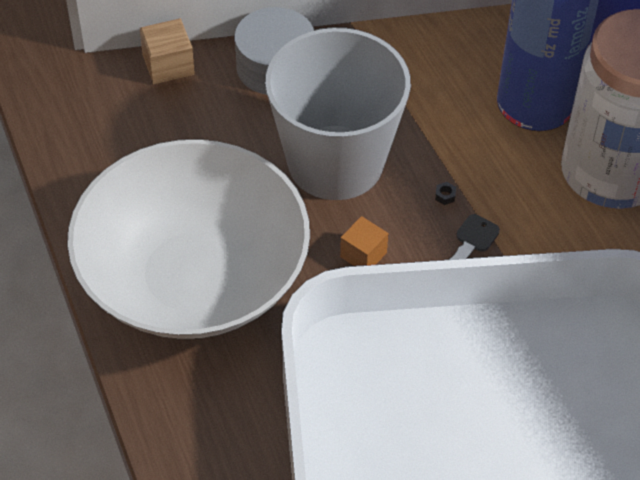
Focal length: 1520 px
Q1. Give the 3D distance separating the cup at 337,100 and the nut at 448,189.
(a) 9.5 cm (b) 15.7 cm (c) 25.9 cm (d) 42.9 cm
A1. a

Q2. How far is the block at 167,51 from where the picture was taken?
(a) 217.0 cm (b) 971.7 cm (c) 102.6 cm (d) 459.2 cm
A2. c

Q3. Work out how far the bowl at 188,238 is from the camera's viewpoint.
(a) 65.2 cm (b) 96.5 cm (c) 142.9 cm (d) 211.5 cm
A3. b

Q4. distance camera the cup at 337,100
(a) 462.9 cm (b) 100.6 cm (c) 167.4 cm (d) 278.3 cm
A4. b

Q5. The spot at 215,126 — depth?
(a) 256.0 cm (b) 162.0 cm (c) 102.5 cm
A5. c

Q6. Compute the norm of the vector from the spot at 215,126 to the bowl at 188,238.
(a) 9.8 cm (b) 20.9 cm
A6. a

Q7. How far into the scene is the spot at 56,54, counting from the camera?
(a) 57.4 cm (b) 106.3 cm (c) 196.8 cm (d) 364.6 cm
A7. b

